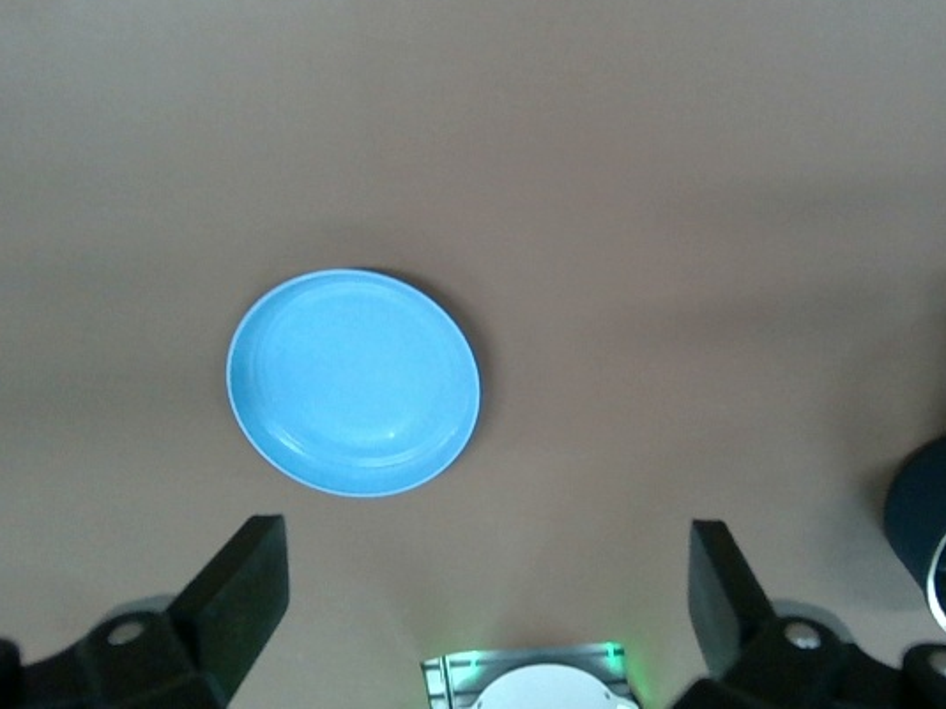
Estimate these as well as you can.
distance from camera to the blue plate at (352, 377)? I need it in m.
0.555m
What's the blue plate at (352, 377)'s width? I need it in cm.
19.9cm
